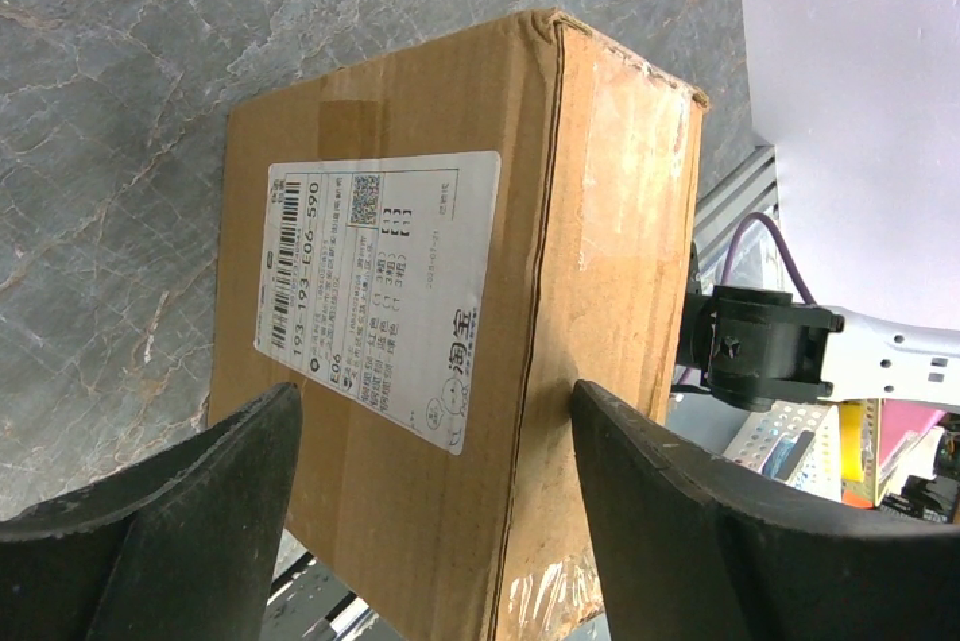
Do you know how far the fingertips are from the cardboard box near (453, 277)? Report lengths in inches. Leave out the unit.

1.2

